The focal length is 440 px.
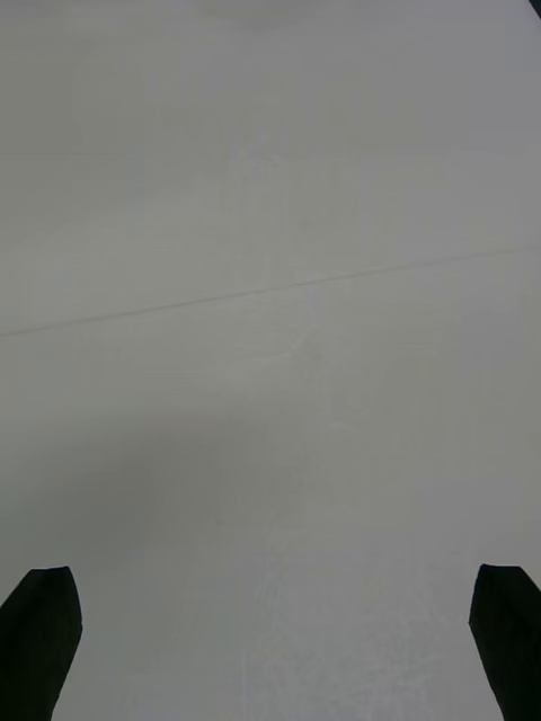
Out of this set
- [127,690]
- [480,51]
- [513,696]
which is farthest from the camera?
[480,51]

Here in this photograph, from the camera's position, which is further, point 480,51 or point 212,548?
point 480,51

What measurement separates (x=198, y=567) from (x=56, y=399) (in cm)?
15.4

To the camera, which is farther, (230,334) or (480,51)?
(480,51)

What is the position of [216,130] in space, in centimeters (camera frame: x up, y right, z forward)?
(21.9, -4.5, 41.5)

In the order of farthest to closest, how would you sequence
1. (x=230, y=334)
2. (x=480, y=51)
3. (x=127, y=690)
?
(x=480, y=51)
(x=230, y=334)
(x=127, y=690)

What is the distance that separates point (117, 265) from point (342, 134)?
0.801ft

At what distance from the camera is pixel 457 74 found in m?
0.454

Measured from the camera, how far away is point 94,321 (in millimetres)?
339

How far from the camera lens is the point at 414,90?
44.3 centimetres

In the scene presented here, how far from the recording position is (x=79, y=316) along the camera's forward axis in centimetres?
34.1

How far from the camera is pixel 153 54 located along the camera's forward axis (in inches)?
17.69

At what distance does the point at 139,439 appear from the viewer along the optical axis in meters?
0.308

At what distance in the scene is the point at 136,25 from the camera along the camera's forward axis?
0.465m

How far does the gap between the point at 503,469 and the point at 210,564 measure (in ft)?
0.693

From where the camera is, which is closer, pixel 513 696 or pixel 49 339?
pixel 513 696

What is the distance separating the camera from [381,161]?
40.8 cm

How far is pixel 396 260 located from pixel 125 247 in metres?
0.224

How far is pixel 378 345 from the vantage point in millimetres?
340

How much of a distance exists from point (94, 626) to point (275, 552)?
118 mm

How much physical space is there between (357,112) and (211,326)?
0.269m

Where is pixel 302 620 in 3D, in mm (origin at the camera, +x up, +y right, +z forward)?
(-160, 23, 271)

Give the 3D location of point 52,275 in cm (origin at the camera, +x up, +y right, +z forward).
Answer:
(6.9, -17.0, 35.3)
